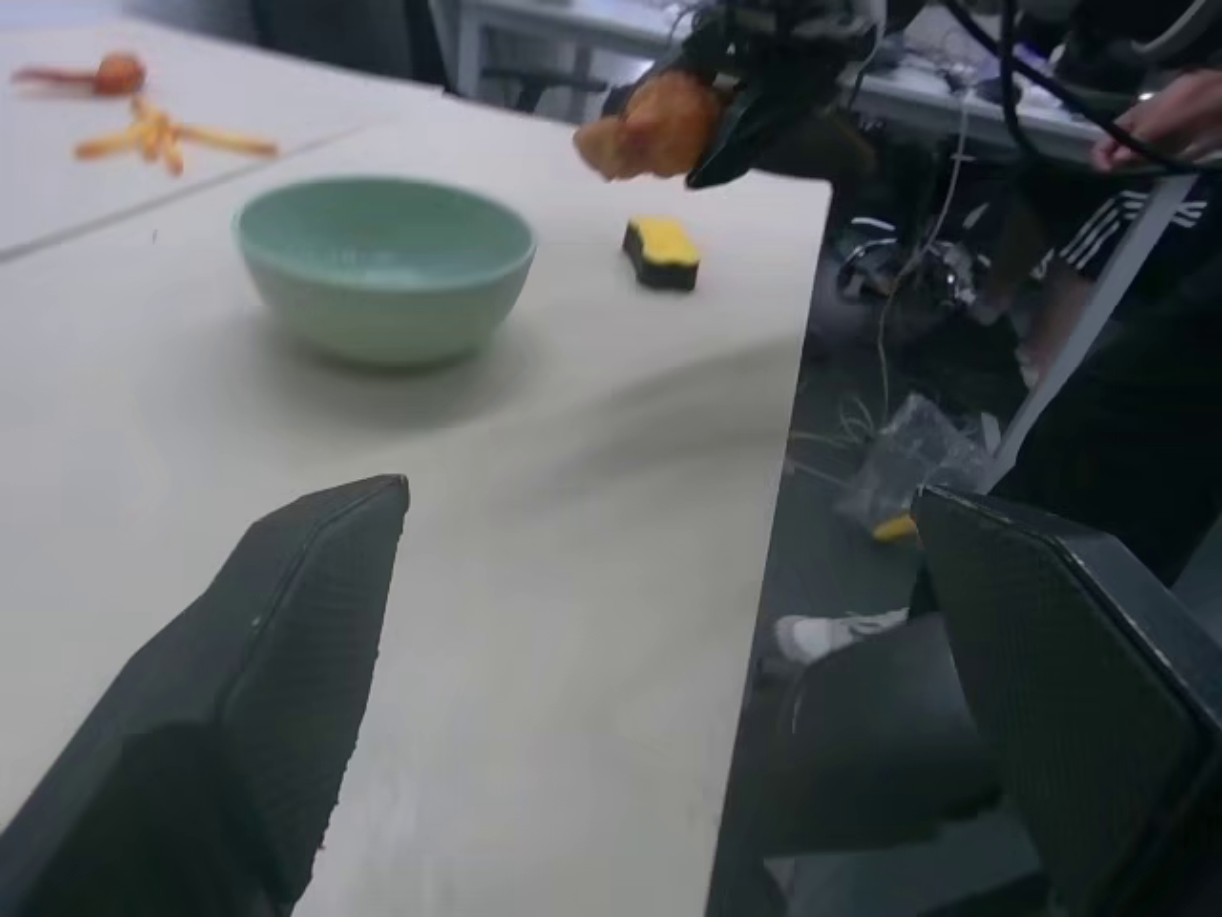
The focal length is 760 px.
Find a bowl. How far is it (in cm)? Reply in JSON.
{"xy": [380, 262], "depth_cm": 37.1}
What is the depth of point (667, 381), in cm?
37.2
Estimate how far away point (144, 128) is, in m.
0.519
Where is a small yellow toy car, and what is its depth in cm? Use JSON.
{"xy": [661, 251], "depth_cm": 44.8}
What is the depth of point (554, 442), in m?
0.317
